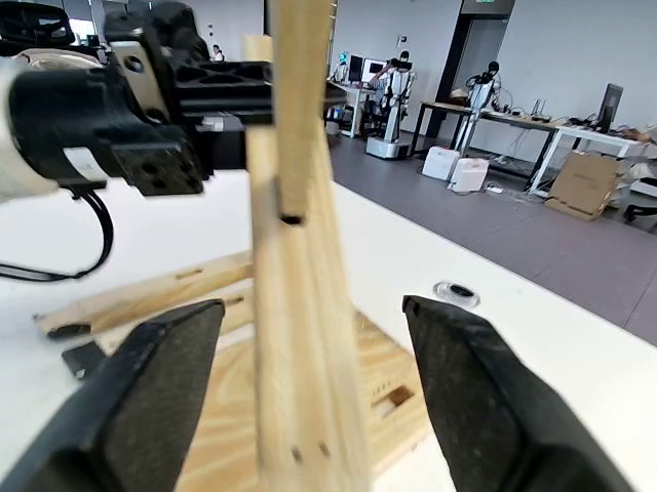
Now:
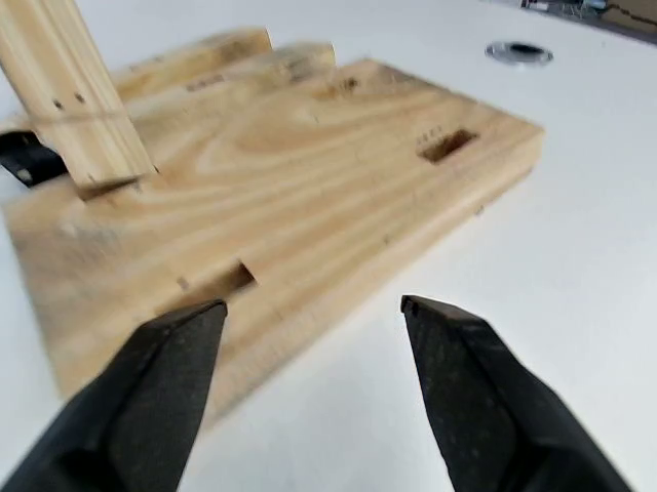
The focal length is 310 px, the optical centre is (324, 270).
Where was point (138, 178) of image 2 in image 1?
hidden
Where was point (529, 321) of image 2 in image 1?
out of view
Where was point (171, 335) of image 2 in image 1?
on the gripper
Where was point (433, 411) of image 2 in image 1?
on the gripper
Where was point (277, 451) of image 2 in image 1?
out of view
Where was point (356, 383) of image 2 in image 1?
out of view
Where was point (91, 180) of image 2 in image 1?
hidden
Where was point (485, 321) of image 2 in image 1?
on the gripper
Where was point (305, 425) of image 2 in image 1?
out of view
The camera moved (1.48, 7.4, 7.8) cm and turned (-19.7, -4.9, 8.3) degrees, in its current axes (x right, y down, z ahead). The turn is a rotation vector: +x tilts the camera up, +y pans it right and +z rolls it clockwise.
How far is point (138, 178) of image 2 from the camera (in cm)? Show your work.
Same point in image 1: hidden, so can't triangulate
Estimated depth ≈ 17.1 cm
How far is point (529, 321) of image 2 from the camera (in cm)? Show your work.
Same point in image 1: out of view, so can't triangulate
Estimated depth ≈ 14.1 cm
